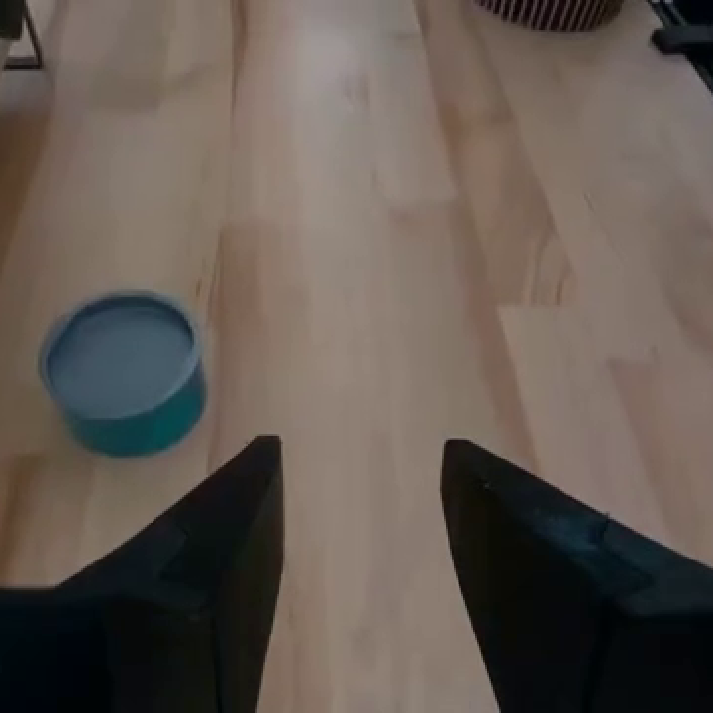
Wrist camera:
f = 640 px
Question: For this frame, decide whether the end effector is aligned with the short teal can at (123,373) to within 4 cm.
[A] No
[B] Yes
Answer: A

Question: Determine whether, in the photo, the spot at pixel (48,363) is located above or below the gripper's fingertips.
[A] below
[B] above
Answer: B

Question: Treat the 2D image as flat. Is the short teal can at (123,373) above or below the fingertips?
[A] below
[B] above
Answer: B

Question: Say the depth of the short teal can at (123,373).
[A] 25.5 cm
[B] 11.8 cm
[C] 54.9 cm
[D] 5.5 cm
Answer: A

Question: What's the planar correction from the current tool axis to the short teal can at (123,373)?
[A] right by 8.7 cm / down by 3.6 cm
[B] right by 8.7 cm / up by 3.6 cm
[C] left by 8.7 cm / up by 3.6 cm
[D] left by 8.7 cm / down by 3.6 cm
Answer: D

